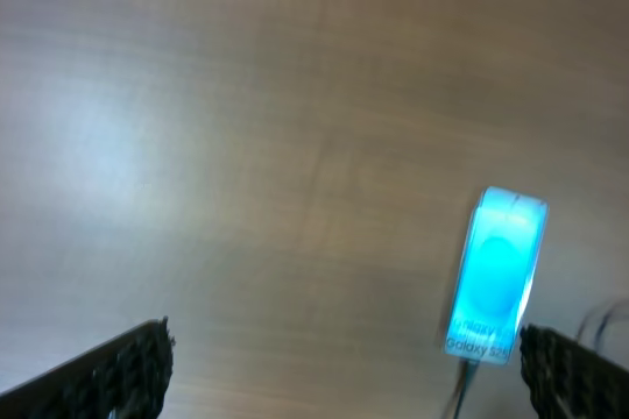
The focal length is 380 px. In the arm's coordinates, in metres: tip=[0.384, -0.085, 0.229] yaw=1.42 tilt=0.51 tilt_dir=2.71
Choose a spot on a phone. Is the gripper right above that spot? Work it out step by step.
Phone: pixel (508, 215)
Going straight down, the gripper lands at: (311, 256)
Error right in the image ≈ 0.185 m
Error up in the image ≈ 0.038 m
Image right, in the arm's axes = (cos(yaw), sin(yaw)) = (cos(1.42), sin(1.42)) = (0.150, 0.989)
Image up, in the arm's axes = (-sin(yaw), cos(yaw)) = (-0.989, 0.150)
Move = error right × image right + error up × image up = 0.185 × (0.150, 0.989) + 0.038 × (-0.989, 0.150) = (-0.010, 0.189) m
New position = tip + move = (0.384, -0.085) + (-0.010, 0.189) = (0.374, 0.104) m
Distance to move = √((-0.010)² + 0.189²) = 0.189 m
Lined up (within 0.02 m)? 0.189 ≥ 0.02, so no
